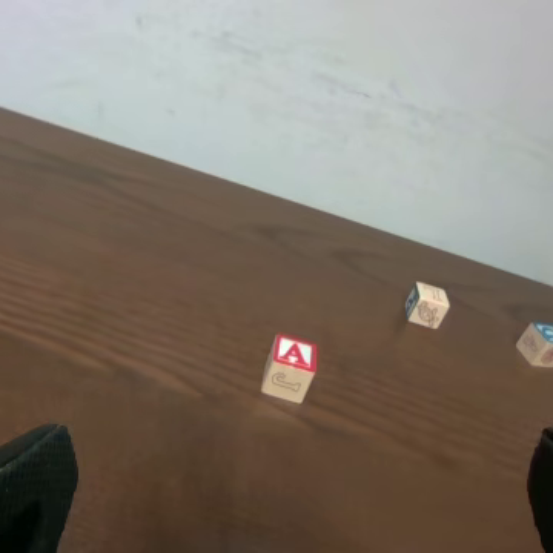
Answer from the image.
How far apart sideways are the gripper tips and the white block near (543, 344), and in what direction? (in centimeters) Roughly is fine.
right 23
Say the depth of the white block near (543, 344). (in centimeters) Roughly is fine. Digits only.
46
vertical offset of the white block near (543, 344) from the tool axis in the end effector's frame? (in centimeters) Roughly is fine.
down 19
